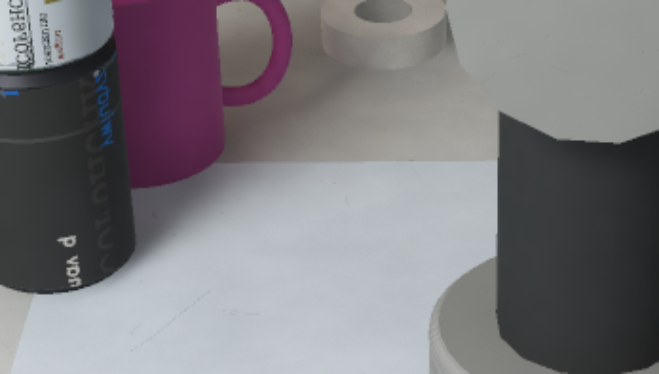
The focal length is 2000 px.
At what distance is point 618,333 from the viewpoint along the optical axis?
0.765 m

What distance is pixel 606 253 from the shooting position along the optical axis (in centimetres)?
74.6

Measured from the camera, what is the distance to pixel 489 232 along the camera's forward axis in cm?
93.5

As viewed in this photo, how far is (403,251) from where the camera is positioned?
3.028 feet

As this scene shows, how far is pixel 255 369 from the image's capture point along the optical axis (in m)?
0.847

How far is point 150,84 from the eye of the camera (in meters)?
0.954

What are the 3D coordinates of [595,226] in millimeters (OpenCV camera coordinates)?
(99, 15, 741)

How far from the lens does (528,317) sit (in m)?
0.775

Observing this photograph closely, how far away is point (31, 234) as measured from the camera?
0.882m

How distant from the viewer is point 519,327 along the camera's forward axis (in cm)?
78.2
